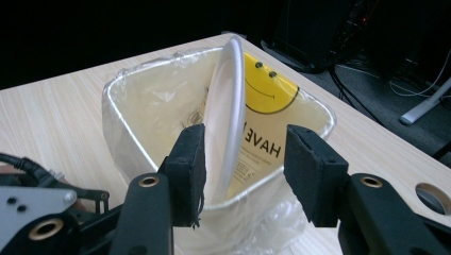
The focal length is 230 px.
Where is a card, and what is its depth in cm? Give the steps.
Position in the image: (268, 100)
Edge pixels: (249, 107), (273, 70)
Size in pixels = √((273 - 249)² + (107 - 70)²) = 44 px
Real size ≈ 4.6 cm
Depth = focal length · real size / size in pixels = 230 · 4.6 / 44 = 24.0 cm
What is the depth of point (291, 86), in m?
0.228
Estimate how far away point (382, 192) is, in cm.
6.2
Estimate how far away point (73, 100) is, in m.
0.387
